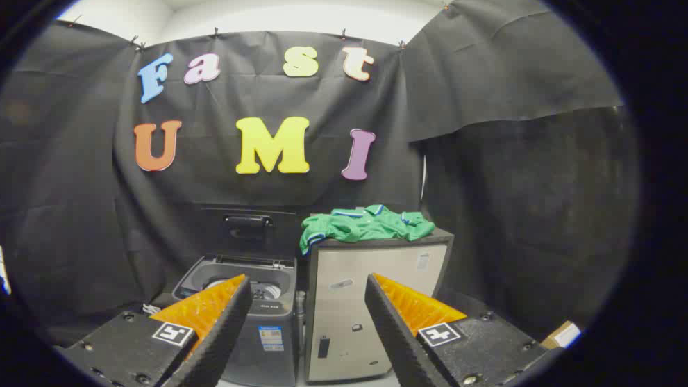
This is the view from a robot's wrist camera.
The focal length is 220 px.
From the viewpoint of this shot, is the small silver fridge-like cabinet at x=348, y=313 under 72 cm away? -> Yes.
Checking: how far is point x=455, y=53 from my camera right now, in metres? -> 0.706 m.
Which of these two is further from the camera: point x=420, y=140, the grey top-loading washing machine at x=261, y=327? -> Point x=420, y=140.
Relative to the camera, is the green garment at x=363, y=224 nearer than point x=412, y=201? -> Yes.
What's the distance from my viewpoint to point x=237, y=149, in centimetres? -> 98.6 cm.
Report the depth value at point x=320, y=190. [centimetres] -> 112.0 cm.
